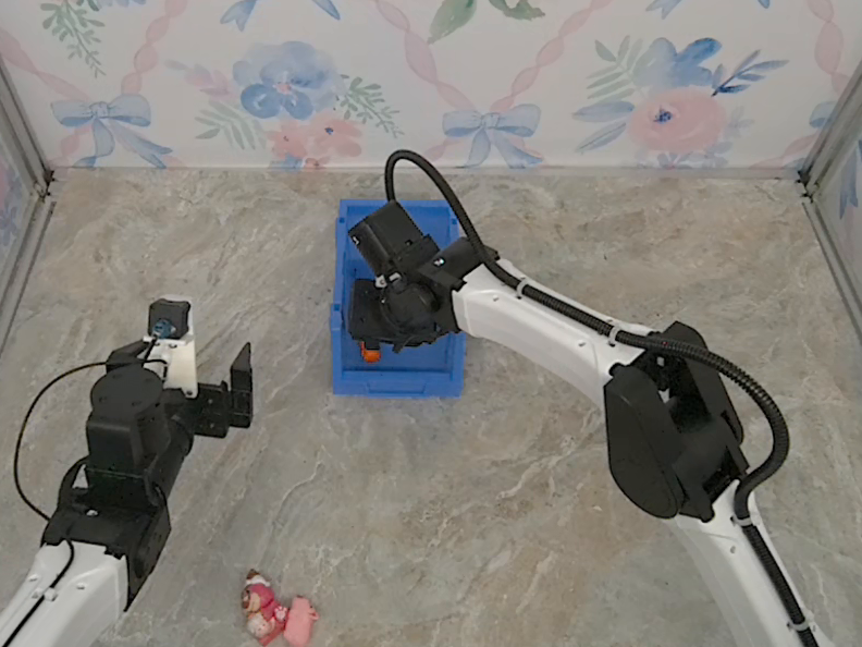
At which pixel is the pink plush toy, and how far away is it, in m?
(271, 621), 0.799 m
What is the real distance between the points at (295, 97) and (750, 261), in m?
0.676
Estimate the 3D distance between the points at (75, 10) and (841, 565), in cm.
111.0
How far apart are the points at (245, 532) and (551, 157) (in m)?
0.712
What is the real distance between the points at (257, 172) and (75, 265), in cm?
29.2
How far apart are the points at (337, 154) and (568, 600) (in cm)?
69.8
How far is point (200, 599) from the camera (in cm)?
84.7
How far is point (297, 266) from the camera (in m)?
1.122
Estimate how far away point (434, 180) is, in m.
0.774
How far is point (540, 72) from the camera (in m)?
1.125
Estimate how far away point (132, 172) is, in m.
1.227
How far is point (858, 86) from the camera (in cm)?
111.0
